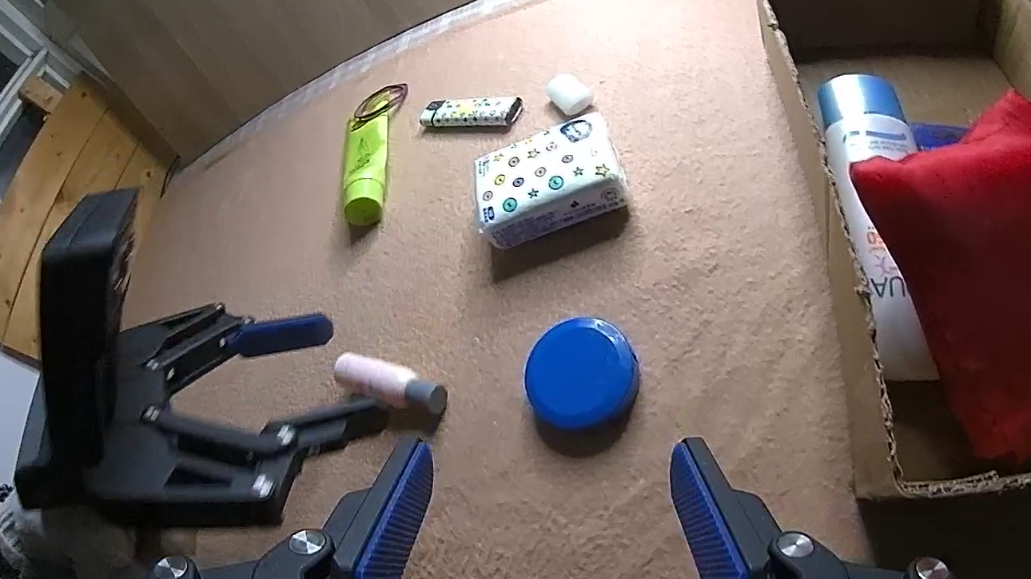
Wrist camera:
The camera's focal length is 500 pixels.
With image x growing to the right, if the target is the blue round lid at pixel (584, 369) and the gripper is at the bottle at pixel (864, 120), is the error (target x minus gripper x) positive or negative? Negative.
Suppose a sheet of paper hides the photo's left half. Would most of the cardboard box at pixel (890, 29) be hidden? No.
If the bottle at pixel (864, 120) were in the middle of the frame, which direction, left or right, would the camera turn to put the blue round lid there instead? Left.
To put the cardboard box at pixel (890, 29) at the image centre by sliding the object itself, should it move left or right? Left.
